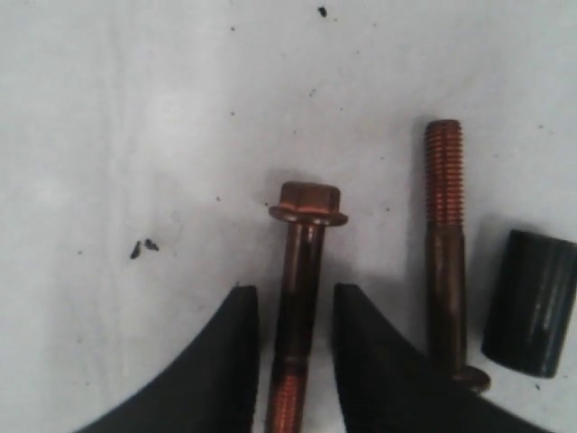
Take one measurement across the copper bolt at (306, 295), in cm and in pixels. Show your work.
Real span ≈ 5.6 cm
Edge pixels: (305, 394), (308, 183)
Span in pixels = sqrt((308 - 305)^2 + (394 - 183)^2) = 211 px
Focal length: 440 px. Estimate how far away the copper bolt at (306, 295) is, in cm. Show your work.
Depth = focal length * real span / span in pixels = 440 * 5.6 / 211 = 11.7 cm
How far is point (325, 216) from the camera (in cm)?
11.0
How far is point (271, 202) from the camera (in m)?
0.125
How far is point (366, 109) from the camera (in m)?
0.123
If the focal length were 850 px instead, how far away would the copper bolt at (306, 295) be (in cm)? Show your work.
Depth = focal length * real span / span in pixels = 850 * 5.6 / 211 = 22.6 cm
